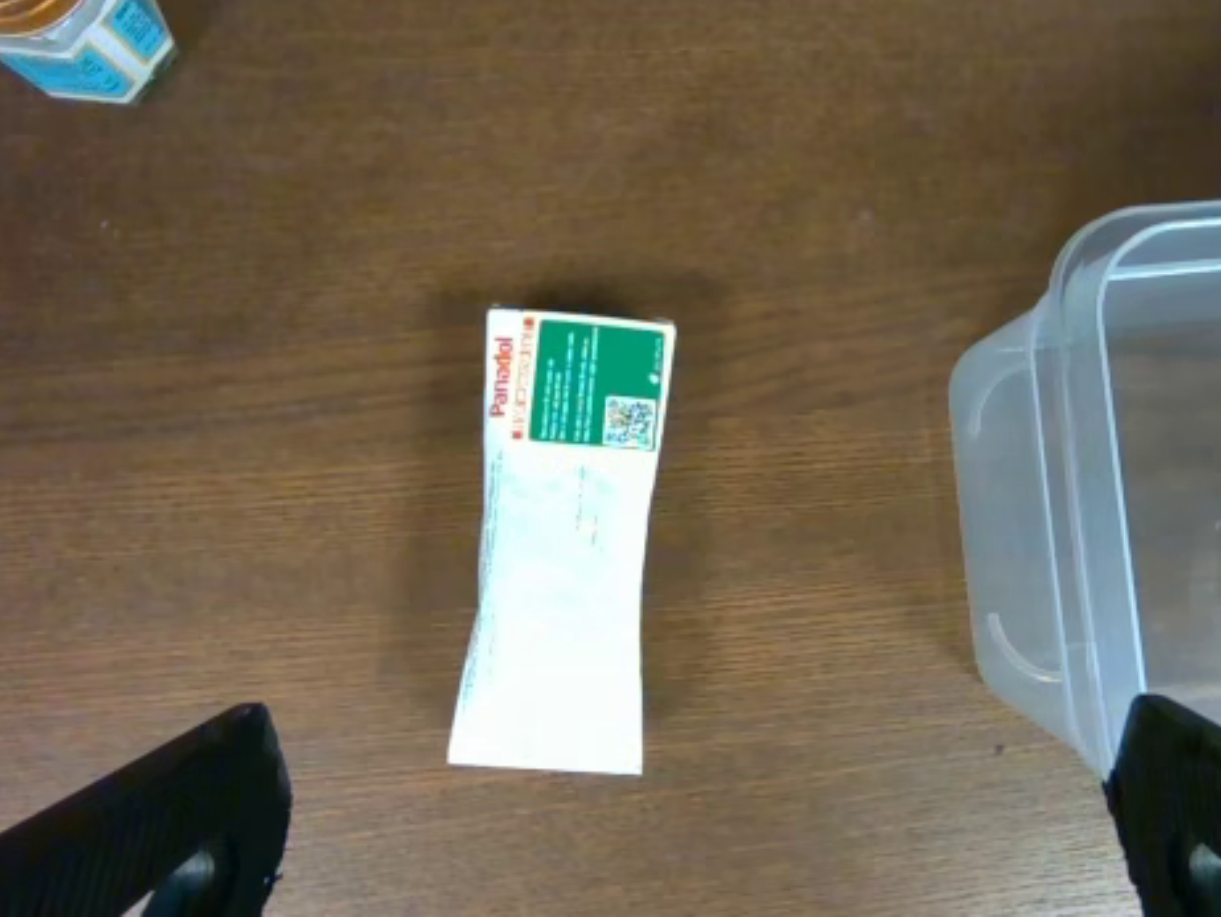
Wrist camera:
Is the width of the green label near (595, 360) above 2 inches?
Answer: Nope
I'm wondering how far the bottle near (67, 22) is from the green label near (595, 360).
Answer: About 6.3 inches
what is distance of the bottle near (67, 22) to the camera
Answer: About 8.6 inches
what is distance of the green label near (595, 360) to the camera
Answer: About 9.1 inches
